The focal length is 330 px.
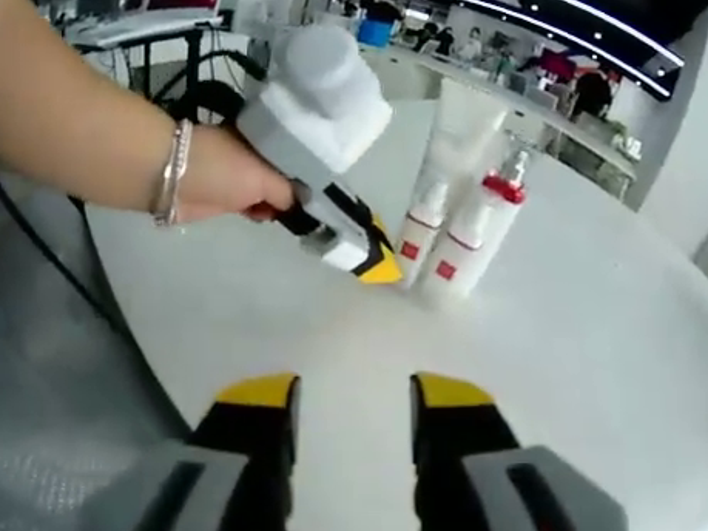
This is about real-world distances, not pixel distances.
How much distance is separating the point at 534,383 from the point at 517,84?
426.4 centimetres

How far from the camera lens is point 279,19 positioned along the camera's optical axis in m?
3.238

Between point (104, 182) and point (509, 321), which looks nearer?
point (104, 182)

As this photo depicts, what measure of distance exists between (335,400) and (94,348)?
0.640 feet

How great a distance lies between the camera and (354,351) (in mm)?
251

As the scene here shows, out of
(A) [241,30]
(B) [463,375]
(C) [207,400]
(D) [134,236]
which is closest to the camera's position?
(C) [207,400]

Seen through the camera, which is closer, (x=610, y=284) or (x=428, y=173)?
(x=428, y=173)

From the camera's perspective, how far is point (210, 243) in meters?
0.307

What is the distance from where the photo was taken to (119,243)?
274 mm

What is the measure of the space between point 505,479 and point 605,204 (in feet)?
3.180

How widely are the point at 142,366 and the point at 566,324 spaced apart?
0.422m

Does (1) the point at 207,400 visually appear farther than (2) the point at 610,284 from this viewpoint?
No

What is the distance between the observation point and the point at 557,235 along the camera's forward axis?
0.478m

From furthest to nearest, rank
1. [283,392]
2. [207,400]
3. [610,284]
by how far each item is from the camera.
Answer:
[610,284]
[207,400]
[283,392]

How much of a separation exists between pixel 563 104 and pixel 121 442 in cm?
414.7

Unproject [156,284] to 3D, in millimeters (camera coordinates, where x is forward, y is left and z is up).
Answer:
(251, 176, -21)

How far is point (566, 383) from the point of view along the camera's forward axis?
0.828 ft

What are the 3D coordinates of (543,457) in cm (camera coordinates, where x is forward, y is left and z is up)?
(5.5, -4.3, -4.6)

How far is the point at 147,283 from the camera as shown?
0.249 m

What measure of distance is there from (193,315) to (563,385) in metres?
0.342

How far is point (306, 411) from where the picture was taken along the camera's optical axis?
0.205 metres

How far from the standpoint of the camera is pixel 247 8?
2969 millimetres

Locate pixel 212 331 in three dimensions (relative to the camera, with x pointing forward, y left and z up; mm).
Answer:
(234, 111, -54)
